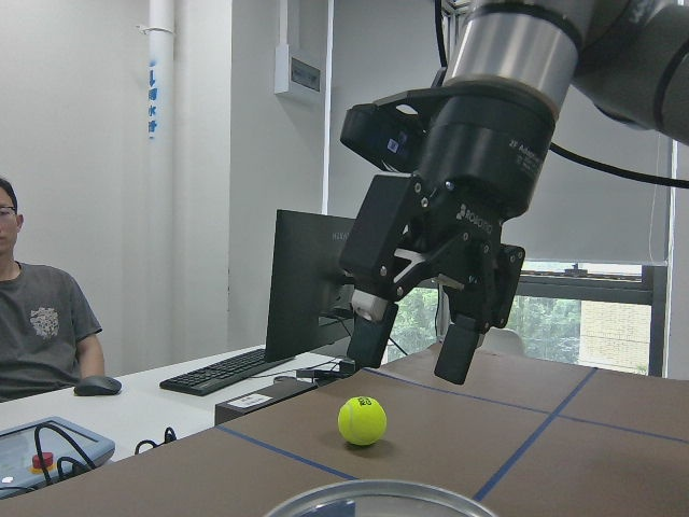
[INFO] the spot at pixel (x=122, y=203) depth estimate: 2.64 m.
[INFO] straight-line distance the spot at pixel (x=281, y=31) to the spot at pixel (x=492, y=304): 2.67 m.
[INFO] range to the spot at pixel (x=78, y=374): 1.58 m.
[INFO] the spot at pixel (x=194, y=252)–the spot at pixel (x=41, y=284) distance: 0.96 m.
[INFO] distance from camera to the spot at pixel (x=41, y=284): 1.60 m.
